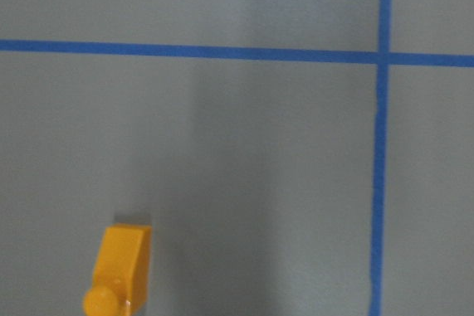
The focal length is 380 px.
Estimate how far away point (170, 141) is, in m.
0.324
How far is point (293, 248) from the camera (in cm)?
31.6
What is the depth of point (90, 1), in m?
0.331
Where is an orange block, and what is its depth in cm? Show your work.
Location: (116, 295)
Edge pixels: (93, 272), (147, 275)
Apparent size = √((147 − 93)² + (275 − 272)²) = 54 px
Real size ≈ 4.1 cm
Distance from the camera = focal length × real size / apparent size = 380 × 4.1 / 54 = 28.9 cm
